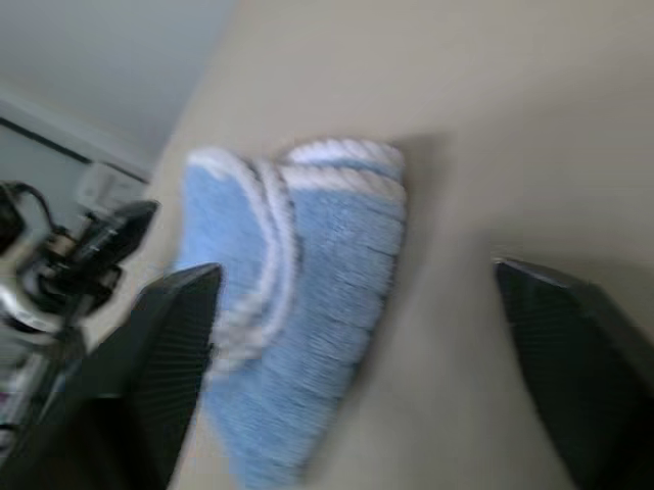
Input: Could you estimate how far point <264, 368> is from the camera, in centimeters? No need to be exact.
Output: 13 centimeters
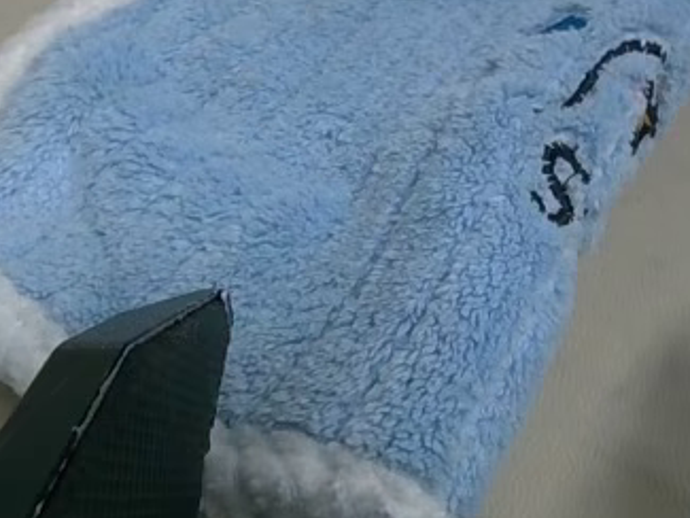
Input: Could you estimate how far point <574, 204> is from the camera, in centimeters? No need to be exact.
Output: 12 centimeters
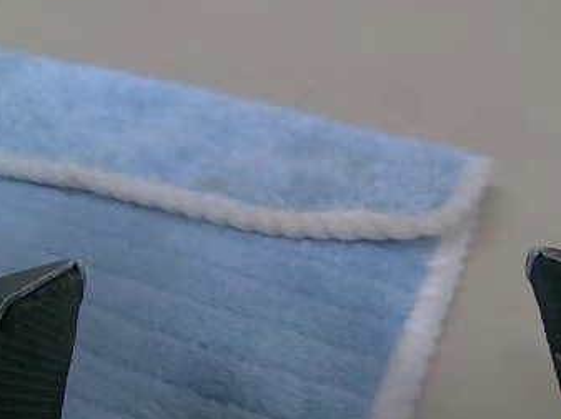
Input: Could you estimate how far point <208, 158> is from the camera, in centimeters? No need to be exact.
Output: 20 centimeters
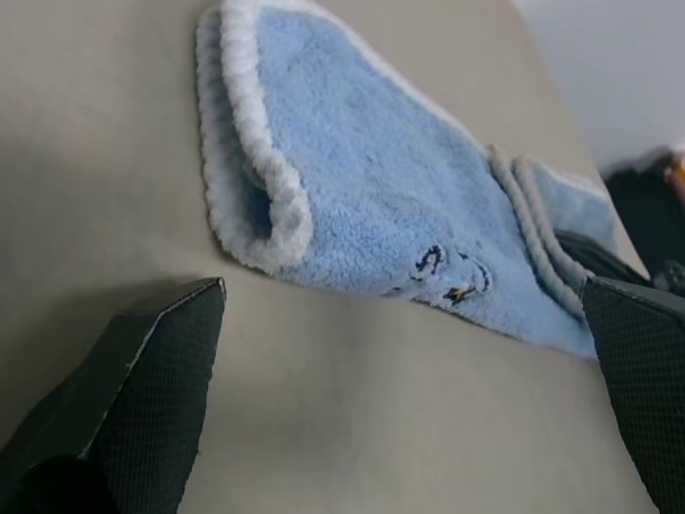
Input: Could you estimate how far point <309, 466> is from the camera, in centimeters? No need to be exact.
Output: 11 centimeters
